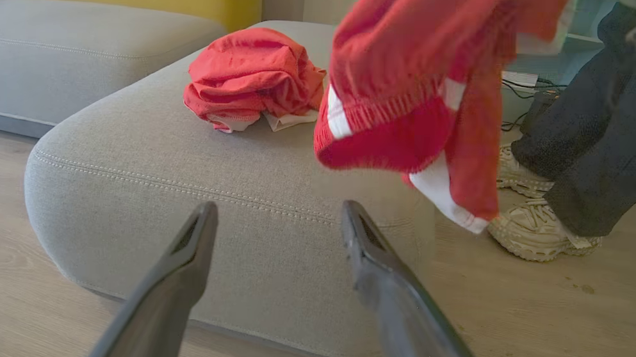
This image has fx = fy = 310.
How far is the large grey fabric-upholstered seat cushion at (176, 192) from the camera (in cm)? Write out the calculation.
Real span ≈ 46.2 cm
Opposite edges: (61, 123), (358, 302)
Span in the image = √((358 - 61)² + (302 - 123)²) = 347 px
Distance from the camera = focal length × real span / span in the image = 310 × 46.2 / 347 = 41.3 cm
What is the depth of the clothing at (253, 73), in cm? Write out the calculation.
Real span ≈ 10.2 cm
Opposite edges: (251, 28), (256, 120)
Span in the image = √((256 - 251)² + (120 - 28)²) = 92 px
Distance from the camera = focal length × real span / span in the image = 310 × 10.2 / 92 = 34.4 cm
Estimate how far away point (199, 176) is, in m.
0.376
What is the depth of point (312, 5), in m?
1.411
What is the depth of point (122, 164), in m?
0.390
